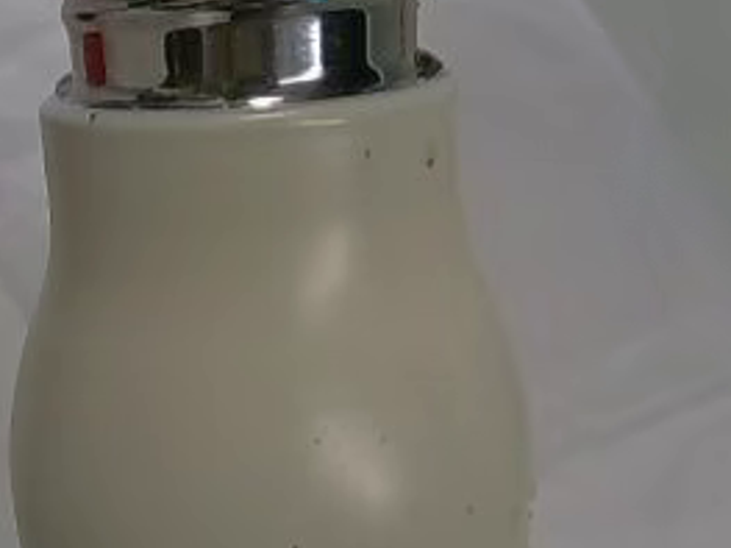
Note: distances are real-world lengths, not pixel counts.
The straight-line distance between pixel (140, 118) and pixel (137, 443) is 35mm.
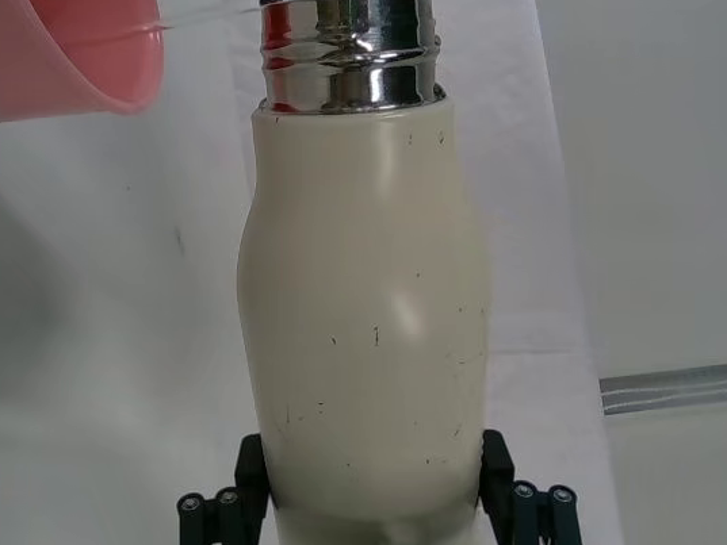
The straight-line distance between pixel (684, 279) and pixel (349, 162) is 715mm.
